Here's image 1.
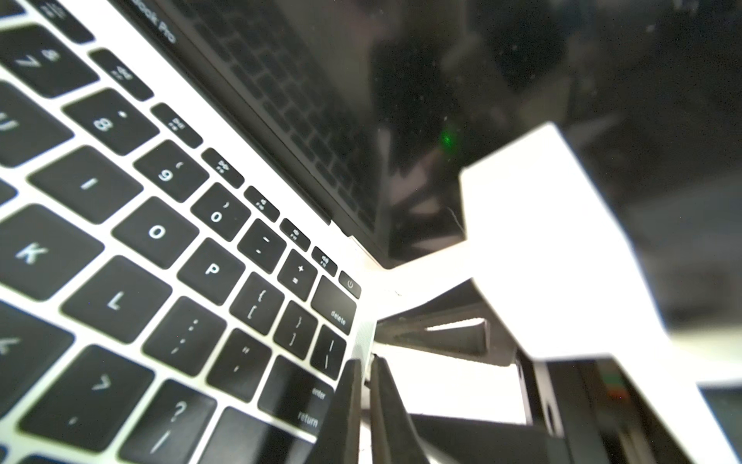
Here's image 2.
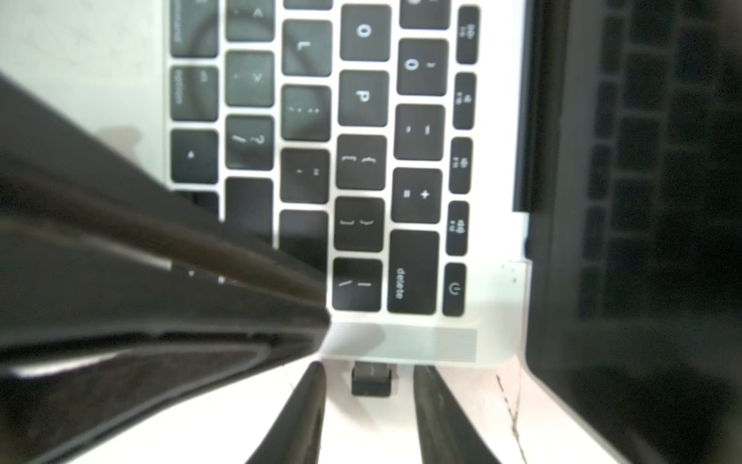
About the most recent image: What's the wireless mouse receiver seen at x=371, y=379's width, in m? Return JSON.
{"result_m": 0.014}

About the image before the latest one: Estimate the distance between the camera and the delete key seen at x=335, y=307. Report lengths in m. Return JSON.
{"result_m": 0.121}

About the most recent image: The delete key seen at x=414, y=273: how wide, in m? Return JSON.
{"result_m": 0.016}

